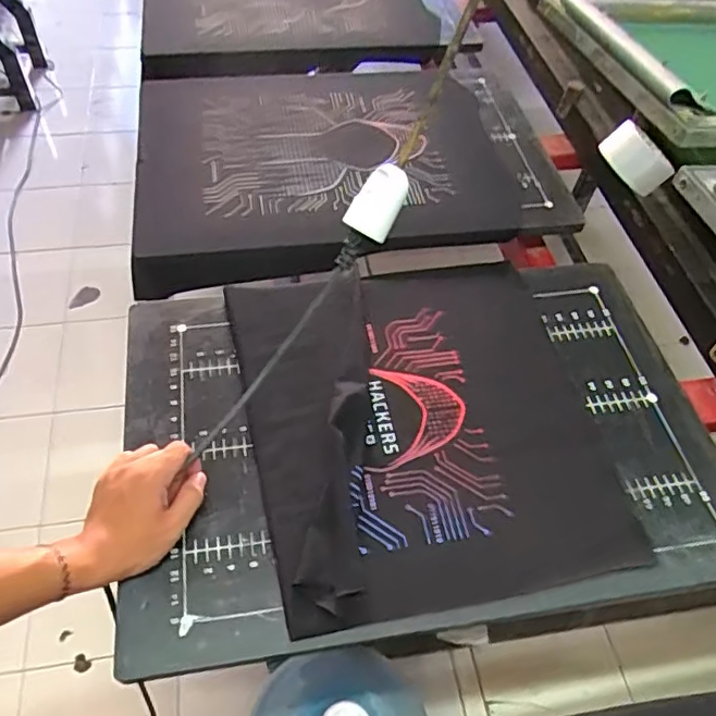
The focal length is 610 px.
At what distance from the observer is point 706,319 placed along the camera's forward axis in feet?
2.54

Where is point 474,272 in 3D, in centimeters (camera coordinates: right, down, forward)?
(14.6, -10.7, 77.2)

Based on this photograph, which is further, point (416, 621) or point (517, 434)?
point (517, 434)

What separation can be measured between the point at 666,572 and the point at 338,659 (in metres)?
0.55

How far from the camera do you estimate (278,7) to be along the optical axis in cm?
121.5

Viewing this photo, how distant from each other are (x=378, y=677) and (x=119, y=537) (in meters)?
0.57

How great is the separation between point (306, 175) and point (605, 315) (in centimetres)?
44.5

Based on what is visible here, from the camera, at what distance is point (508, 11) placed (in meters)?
1.17

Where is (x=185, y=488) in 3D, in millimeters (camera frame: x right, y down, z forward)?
(-156, 118, 548)

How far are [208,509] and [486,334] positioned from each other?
369 mm

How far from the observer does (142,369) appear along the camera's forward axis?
2.190 ft

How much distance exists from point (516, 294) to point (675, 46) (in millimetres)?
757

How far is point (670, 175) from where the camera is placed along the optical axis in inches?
33.79

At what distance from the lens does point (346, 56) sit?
3.766 feet

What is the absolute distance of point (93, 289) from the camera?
2018 mm

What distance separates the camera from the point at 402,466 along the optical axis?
611 millimetres

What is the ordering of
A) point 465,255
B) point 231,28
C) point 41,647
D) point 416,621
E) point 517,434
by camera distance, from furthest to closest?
point 41,647
point 231,28
point 465,255
point 517,434
point 416,621

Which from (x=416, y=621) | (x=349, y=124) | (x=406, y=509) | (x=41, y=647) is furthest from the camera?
(x=41, y=647)

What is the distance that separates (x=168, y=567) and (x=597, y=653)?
1152 mm

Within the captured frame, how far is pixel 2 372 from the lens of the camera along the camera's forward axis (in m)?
1.79

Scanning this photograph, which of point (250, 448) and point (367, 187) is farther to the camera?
point (250, 448)

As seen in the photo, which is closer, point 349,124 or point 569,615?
point 349,124

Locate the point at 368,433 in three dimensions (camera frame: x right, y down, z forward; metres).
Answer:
(0.010, 0.077, 0.625)
